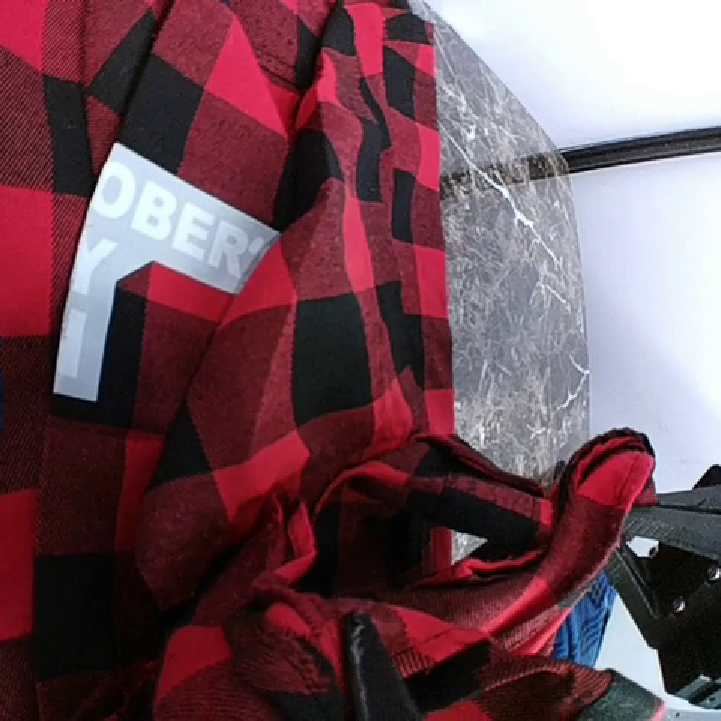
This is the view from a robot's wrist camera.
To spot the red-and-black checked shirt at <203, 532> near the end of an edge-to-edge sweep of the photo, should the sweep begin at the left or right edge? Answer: right
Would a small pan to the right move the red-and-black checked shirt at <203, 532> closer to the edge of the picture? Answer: yes
